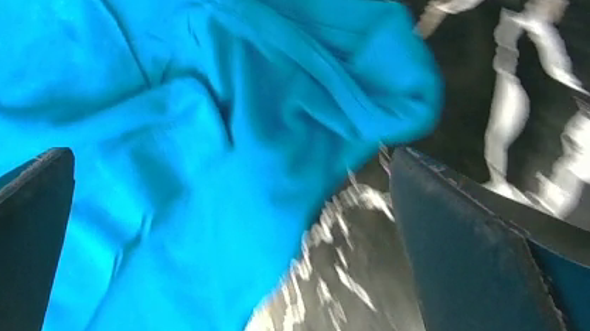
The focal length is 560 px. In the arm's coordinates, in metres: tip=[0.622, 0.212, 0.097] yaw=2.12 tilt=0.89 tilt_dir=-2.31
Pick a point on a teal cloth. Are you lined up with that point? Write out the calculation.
Teal cloth: at (217, 98)
Spot straight below the gripper: (283, 139)
Error right in the picture ~ -0.025 m
Error up in the picture ~ 0.014 m
Picture right, in the arm's axes = (cos(yaw), sin(yaw)) = (cos(2.12), sin(2.12)) = (-0.522, 0.853)
Picture up, in the arm's axes = (-sin(yaw), cos(yaw)) = (-0.853, -0.522)
Move = error right * picture right + error up * picture up = -0.025 * (-0.522, 0.853) + 0.014 * (-0.853, -0.522) = (0.001, -0.029) m
New position = tip + move = (0.622, 0.212) + (0.001, -0.029) = (0.623, 0.183) m
Distance to move = sqrt(0.001**2 + (-0.029)**2) = 0.029 m
Lined up (within 0.02 m)? 0.029 >= 0.02, so no
